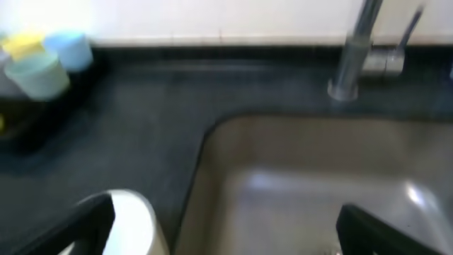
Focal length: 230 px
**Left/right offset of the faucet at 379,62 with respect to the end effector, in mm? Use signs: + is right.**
+223

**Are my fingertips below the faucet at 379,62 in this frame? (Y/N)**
Y

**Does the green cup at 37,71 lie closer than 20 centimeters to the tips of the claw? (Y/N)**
N

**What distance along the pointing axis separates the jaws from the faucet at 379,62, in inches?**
11.1

